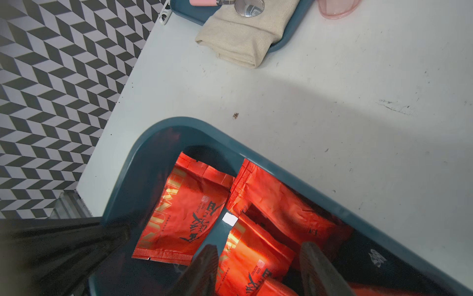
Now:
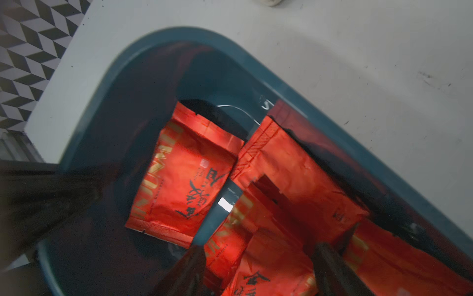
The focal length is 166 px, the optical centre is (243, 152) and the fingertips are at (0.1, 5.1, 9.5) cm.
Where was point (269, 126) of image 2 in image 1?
[249, 164]
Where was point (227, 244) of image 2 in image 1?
[228, 267]
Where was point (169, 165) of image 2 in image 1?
[175, 204]
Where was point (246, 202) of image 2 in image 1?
[239, 228]
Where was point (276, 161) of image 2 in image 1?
[259, 191]
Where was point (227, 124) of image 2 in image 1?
[221, 163]
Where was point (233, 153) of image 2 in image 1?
[227, 187]
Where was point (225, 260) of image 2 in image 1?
[230, 284]
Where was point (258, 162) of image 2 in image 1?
[245, 193]
